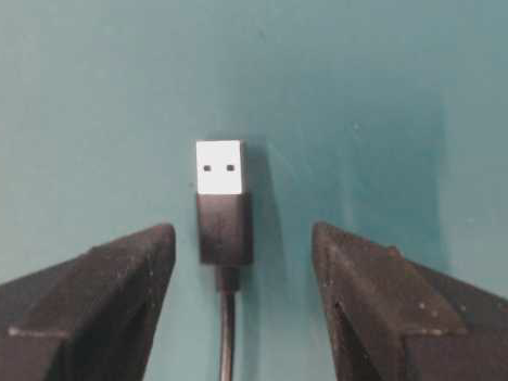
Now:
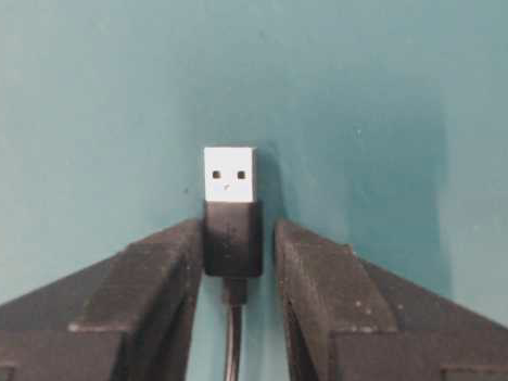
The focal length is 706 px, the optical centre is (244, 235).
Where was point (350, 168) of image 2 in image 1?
[347, 163]
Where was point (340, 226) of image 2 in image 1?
[338, 218]
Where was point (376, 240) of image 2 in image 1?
[373, 232]
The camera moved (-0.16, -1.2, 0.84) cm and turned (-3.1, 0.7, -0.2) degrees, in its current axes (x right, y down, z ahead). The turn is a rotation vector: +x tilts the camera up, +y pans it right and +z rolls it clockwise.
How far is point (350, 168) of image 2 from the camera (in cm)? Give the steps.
In image 1: (347, 163)
Lens distortion: small
With the camera's turn undone = (347, 163) rotated by (3.1, -0.7, 0.2) degrees = (339, 125)
Shift in y = 125 - 168 = -43 px
Pixels from centre = 125 - 235 = -110 px
Depth = (focal length · move down - pixels from centre · move ahead) / shift = (706 · (-1.2) - (-110) · 0.84) / (-43) = (-847.2 - (-92.4)) / (-43) = -754.8 / (-43) = 17.6 cm
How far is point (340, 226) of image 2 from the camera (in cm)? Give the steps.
In image 1: (338, 218)
Lens distortion: small
With the camera's turn undone = (338, 218) rotated by (3.1, -0.7, 0.2) degrees = (330, 180)
Shift in y = 180 - 226 = -46 px
Pixels from centre = 180 - 235 = -55 px
Depth = (focal length · move down - pixels from centre · move ahead) / shift = (706 · (-1.2) - (-55) · 0.84) / (-46) = (-847.2 - (-46.2)) / (-46) = -801 / (-46) = 17.4 cm
